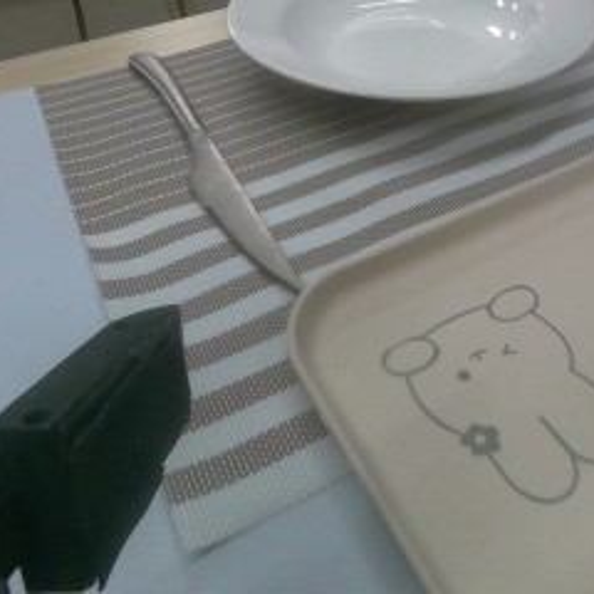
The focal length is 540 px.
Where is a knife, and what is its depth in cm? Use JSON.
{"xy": [211, 179], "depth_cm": 25.5}
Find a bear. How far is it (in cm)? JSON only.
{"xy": [501, 389], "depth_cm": 18.3}
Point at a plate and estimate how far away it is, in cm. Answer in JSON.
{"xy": [409, 50], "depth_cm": 32.8}
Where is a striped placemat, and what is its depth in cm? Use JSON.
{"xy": [357, 167], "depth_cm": 26.5}
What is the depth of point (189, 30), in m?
0.407
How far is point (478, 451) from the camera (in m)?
0.169
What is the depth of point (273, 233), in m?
0.236
